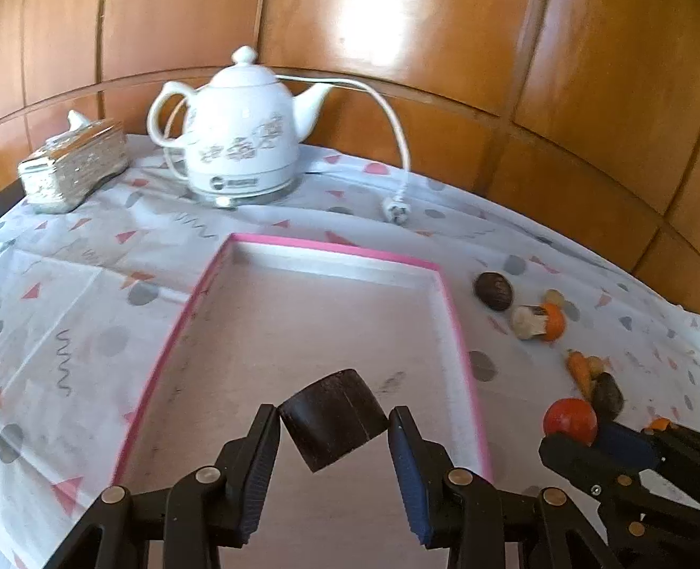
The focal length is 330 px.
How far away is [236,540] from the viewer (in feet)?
0.178

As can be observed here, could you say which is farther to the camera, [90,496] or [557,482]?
[557,482]

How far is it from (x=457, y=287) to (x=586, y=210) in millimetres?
357

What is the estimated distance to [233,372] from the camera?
193 millimetres

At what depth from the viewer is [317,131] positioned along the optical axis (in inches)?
18.55

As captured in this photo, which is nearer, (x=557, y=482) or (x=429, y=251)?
(x=557, y=482)

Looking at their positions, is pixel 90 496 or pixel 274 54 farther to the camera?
pixel 274 54

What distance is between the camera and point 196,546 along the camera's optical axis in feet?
0.143

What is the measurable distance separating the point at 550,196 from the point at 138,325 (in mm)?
580

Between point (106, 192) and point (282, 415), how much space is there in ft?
1.530

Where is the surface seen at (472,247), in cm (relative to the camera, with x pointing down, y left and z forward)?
(-4.6, -14.5, 36.6)

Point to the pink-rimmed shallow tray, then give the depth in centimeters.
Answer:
(335, 248), 28.0 centimeters

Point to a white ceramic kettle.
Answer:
(243,140)

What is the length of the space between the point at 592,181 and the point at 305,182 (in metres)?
0.468

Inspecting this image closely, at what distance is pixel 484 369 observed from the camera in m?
0.238

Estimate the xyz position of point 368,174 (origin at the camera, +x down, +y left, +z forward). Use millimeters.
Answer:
(-161, -28, 456)

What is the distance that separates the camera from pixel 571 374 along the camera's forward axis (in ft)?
0.860

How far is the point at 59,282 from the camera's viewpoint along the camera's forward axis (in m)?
0.227

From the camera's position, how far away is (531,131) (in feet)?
1.330
